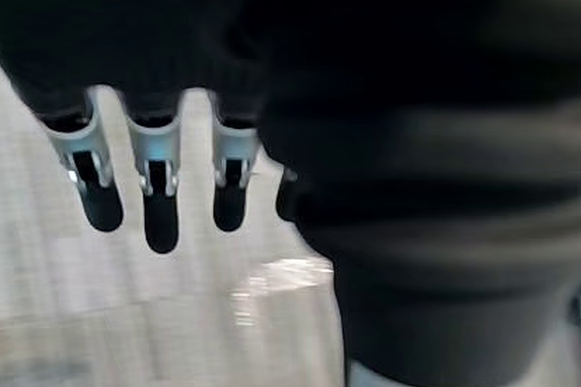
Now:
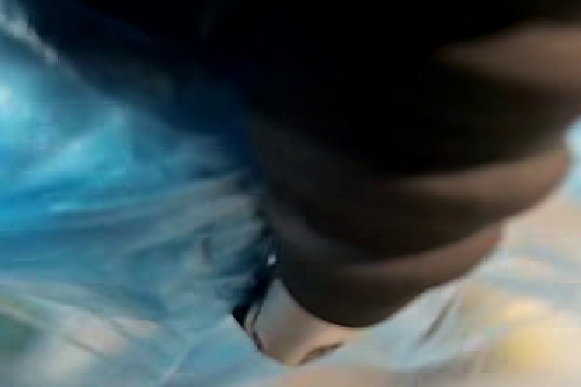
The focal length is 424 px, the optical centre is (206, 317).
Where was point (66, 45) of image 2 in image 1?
moved
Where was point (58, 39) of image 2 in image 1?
moved
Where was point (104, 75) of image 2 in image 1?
moved
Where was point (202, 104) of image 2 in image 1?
moved
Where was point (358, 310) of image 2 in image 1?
on the gripper
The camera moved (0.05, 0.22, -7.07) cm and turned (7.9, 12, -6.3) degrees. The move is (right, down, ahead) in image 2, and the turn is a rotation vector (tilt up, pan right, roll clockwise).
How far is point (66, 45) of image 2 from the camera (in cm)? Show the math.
Match in image 1: it moved, so can't triangulate
Depth ≈ 6.8 cm
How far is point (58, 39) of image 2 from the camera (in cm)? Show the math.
Match in image 1: it moved, so can't triangulate
Depth ≈ 6.7 cm
